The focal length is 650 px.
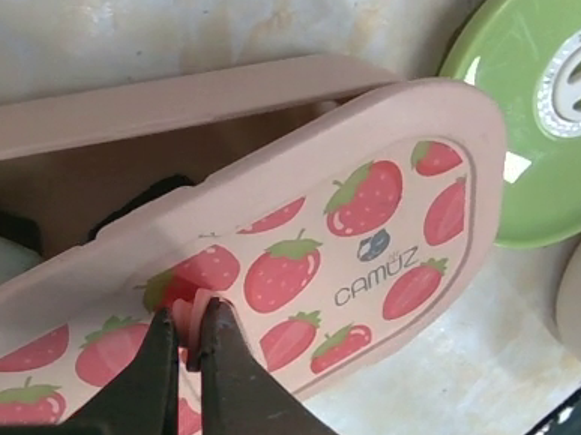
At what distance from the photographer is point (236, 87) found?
7.35 inches

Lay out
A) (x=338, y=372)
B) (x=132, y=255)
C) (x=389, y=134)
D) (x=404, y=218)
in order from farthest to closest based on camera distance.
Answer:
1. (x=338, y=372)
2. (x=404, y=218)
3. (x=389, y=134)
4. (x=132, y=255)

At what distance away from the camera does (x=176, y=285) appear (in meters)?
0.145

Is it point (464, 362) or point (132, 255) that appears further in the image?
point (464, 362)

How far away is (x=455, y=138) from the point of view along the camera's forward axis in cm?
16.9

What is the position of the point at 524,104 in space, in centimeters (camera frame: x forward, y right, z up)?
(24.7, 8.2, 4.0)

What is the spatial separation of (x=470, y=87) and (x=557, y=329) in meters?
0.211

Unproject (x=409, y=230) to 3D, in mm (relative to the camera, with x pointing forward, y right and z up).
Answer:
(180, 31, -4)

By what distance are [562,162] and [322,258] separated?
142 mm

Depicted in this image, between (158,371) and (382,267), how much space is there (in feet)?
0.313

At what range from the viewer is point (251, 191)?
0.144 m

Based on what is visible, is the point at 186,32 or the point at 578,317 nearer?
the point at 186,32

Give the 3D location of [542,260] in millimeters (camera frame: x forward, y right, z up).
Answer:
(308, 111, -19)

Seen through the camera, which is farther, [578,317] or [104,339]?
[578,317]

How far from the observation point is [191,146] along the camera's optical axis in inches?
8.27

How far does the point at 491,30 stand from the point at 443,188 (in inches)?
2.81

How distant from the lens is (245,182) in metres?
0.141

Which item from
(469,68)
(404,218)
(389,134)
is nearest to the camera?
(389,134)

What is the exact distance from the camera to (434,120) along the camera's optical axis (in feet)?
0.530

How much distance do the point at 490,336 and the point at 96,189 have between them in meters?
0.205

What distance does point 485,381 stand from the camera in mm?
336

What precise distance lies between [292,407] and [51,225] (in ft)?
0.454

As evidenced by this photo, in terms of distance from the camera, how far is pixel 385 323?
200 mm
